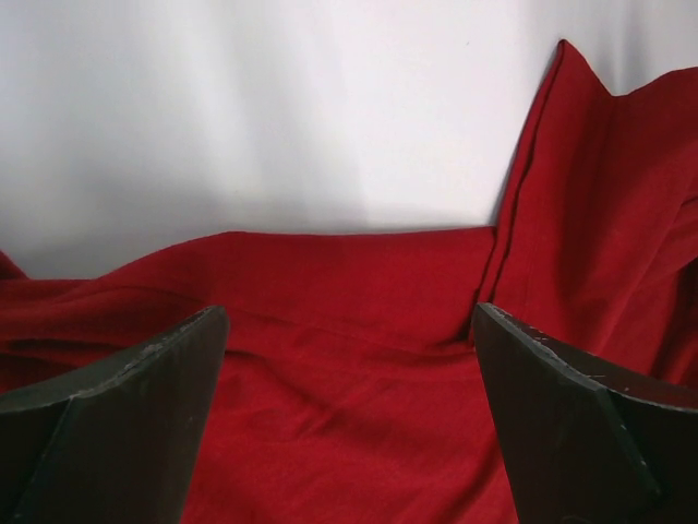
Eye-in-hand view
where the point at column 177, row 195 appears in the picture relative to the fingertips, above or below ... above
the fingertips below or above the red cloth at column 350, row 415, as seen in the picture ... above
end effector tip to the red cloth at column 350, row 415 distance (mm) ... 91
